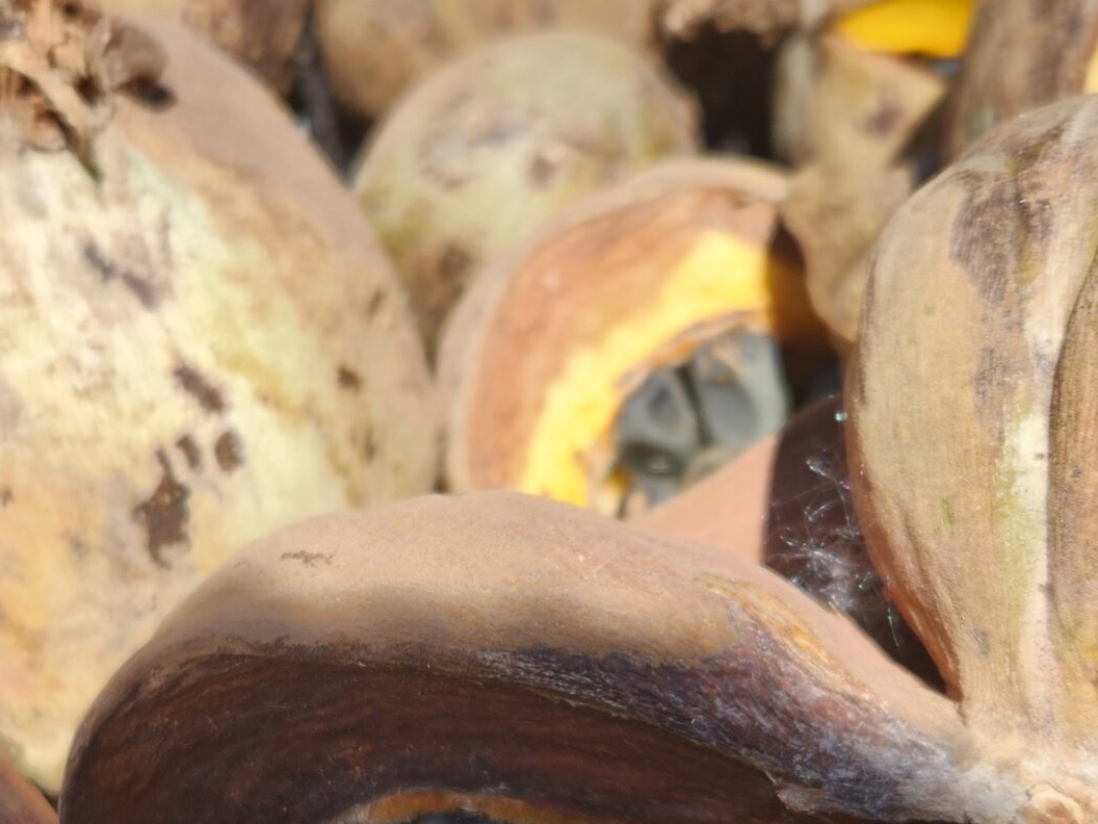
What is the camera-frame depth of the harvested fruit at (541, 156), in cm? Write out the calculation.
Edge pixels: (390, 258), (656, 63)
Actual span parallel to the image plane ≈ 5.5 cm
Span in the image = √((656 - 390)² + (258 - 63)²) = 330 px
Focal length ≈ 1770 px
Depth = focal length × actual span / span in the image = 1770 × 5.5 / 330 = 29.5 cm
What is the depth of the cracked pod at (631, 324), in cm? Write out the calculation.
Edge pixels: (778, 169), (459, 491)
Actual span parallel to the image plane ≈ 6.5 cm
Span in the image = √((778 - 459)² + (491 - 169)²) = 453 px
Depth = focal length × actual span / span in the image = 1770 × 6.5 / 453 = 25.4 cm
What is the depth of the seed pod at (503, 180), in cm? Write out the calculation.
Edge pixels: (385, 250), (650, 58)
Actual span parallel to the image plane ≈ 5.4 cm
Span in the image = √((650 - 385)² + (250 - 58)²) = 327 px
Depth = focal length × actual span / span in the image = 1770 × 5.4 / 327 = 29.2 cm
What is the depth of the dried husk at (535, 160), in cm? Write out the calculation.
Edge pixels: (388, 252), (651, 59)
Actual span parallel to the image plane ≈ 5.4 cm
Span in the image = √((651 - 388)² + (252 - 59)²) = 326 px
Depth = focal length × actual span / span in the image = 1770 × 5.4 / 326 = 29.3 cm
